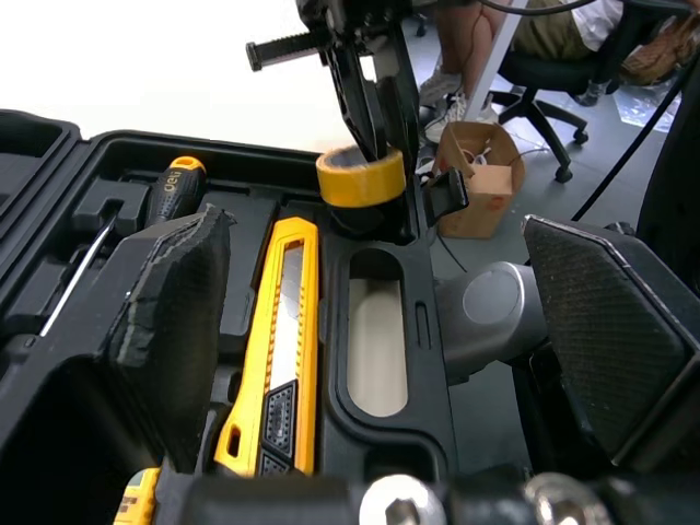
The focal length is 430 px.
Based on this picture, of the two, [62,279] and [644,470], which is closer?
[644,470]

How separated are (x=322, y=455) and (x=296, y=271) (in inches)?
3.45

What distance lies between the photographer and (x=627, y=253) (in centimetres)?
6.9

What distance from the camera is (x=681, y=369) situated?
56 mm

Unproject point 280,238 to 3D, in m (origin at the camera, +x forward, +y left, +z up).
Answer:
(0.225, 0.036, 0.010)

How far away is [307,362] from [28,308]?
0.12 meters

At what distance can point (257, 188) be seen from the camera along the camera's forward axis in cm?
26.3

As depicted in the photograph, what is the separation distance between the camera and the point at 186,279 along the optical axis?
69 millimetres

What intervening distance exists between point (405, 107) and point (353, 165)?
0.04m

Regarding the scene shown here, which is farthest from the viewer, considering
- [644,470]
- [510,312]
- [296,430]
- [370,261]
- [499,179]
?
[499,179]

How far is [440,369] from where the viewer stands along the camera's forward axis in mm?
181

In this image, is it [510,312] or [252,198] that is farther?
[510,312]

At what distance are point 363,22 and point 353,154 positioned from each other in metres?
0.07

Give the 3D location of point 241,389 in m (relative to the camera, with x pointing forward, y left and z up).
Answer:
(0.168, 0.043, -0.052)

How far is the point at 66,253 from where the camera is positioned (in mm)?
205

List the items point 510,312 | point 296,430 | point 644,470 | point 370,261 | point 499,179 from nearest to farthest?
point 644,470 < point 296,430 < point 370,261 < point 510,312 < point 499,179

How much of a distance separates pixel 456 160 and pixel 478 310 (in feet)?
3.27

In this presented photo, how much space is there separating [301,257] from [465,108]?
1.41 m

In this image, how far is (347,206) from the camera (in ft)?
0.73

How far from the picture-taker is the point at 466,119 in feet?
4.77

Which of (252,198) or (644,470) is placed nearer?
(644,470)

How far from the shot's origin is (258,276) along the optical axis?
21.0 cm

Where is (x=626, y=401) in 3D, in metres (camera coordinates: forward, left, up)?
(0.066, -0.043, -0.022)
